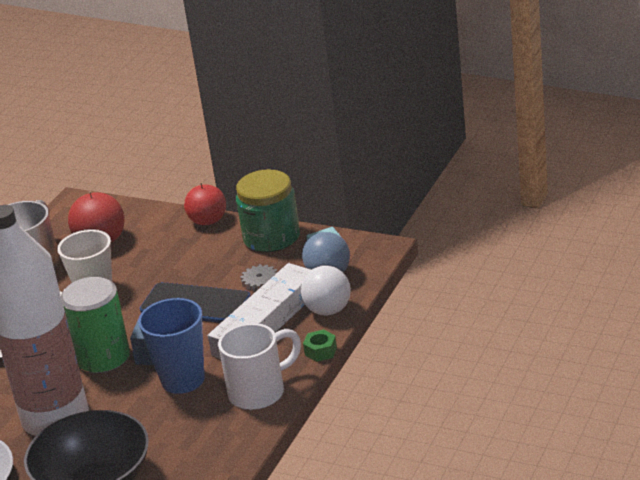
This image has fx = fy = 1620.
1. In this picture, how far from the camera is the phone at <207, 297>?
7.4 feet
2. Check which of point <636, 349> and the ball at <326, 251> is farther from the camera.
Point <636, 349>
3. How far away does the gear at <257, 277> sit from the point where this was shot?
7.5 feet
